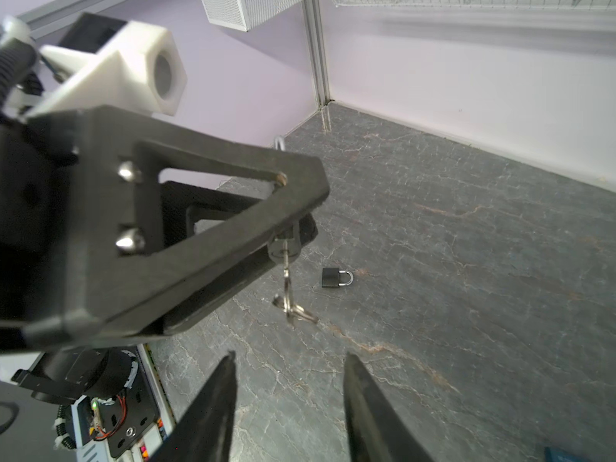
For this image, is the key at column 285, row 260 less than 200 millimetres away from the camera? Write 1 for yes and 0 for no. 1
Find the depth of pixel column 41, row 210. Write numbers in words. sixty-three millimetres
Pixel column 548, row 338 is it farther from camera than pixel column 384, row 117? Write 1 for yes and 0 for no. 0
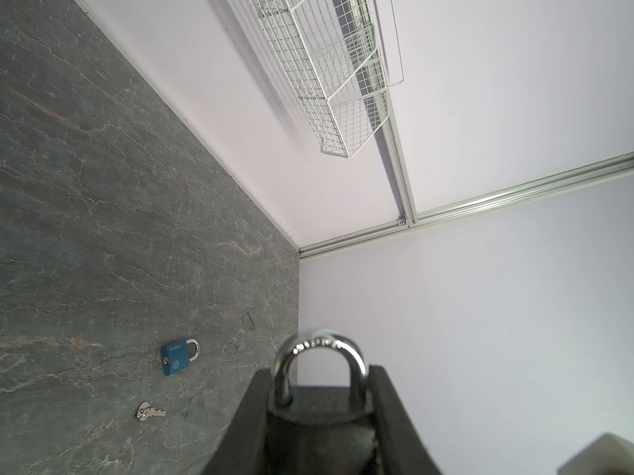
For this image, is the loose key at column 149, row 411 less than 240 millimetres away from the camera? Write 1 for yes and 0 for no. 0
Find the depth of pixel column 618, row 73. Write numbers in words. five hundred twenty-seven millimetres
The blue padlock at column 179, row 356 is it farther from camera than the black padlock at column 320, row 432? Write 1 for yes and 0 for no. 1
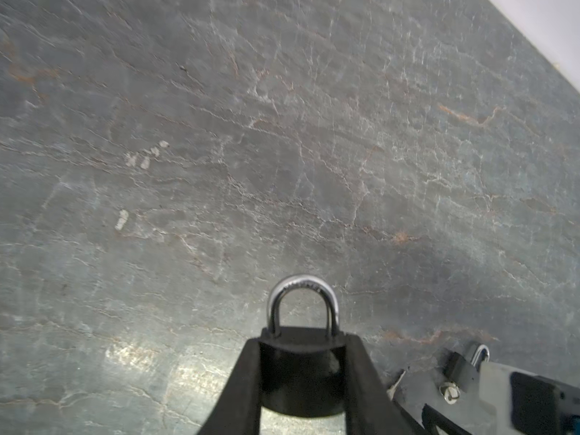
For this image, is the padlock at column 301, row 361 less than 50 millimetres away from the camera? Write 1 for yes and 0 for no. 0
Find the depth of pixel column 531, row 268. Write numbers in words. three hundred twenty-six millimetres
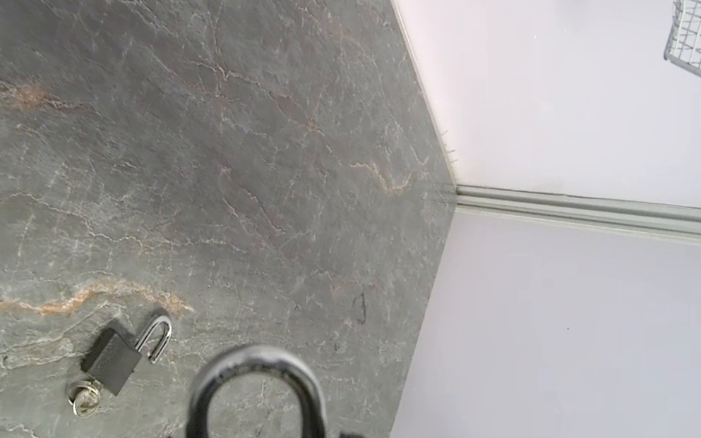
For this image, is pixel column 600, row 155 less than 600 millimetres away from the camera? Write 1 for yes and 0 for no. 0
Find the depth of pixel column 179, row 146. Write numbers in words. three hundred fourteen millimetres
